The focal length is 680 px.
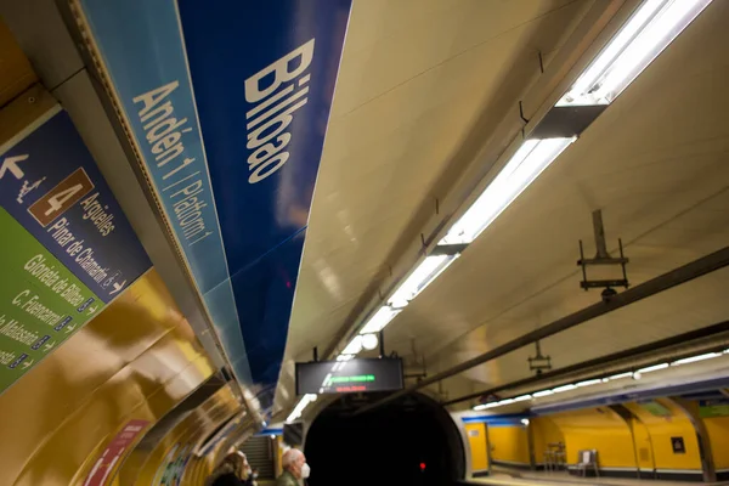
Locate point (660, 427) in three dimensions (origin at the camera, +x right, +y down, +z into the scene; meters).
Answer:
(7.02, 4.37, 16.23)

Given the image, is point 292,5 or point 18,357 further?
point 18,357

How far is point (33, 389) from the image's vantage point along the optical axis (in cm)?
266

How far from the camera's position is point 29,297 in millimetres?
1993

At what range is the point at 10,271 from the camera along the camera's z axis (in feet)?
6.00

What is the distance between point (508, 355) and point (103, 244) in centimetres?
1174

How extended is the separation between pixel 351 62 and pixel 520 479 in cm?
1923

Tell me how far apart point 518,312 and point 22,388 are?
8191mm

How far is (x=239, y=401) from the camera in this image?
32.8ft

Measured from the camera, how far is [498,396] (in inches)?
725

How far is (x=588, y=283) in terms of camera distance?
6.29m

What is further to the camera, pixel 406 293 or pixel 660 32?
pixel 406 293

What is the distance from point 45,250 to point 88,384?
5.35ft

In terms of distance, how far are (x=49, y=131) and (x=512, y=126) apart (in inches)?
96.8

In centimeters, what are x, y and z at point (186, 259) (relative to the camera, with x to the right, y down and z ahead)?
(-74, 7, 283)

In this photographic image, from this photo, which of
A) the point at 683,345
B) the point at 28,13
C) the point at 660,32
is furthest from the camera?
the point at 683,345

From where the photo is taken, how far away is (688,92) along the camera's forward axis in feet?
13.6

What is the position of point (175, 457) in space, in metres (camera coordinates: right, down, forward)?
(-2.43, 2.76, 8.81)

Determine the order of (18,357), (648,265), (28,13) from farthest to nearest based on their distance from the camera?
(648,265), (18,357), (28,13)

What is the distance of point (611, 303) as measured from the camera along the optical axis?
6.37 m

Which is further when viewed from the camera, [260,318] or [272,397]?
[272,397]

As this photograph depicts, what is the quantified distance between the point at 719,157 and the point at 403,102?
309 cm

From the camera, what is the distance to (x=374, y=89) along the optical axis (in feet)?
10.2
